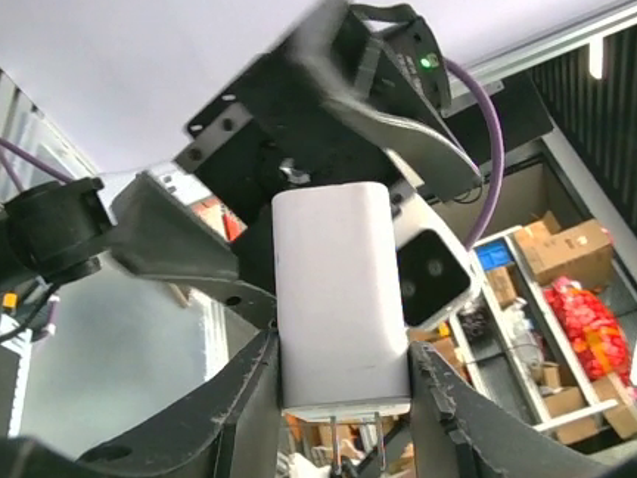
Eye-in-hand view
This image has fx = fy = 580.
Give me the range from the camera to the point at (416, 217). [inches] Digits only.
11.3
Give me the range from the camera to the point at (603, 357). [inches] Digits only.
143.5
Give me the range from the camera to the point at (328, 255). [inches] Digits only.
5.7
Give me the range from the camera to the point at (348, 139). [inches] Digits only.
10.3
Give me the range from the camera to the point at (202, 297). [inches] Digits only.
42.8
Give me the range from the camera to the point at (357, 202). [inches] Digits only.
5.9
